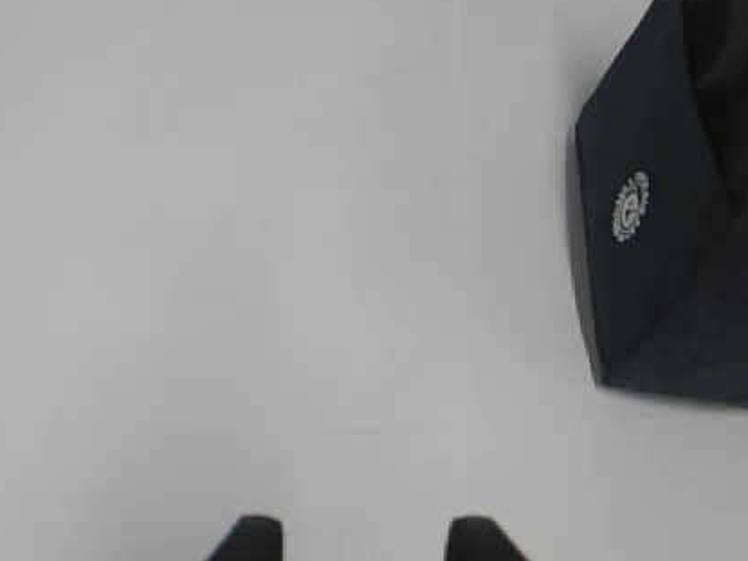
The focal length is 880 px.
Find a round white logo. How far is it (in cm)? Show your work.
Position in the image: (629, 210)
Opposite edges: (615, 237), (647, 175)
Apparent size = √((647 - 615)² + (237 - 175)²) = 70 px
Real size ≈ 3.7 cm
Depth = focal length · real size / apparent size = 880 · 3.7 / 70 = 46.5 cm
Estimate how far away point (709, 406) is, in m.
0.456
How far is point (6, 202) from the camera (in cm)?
51.1
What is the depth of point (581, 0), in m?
0.693
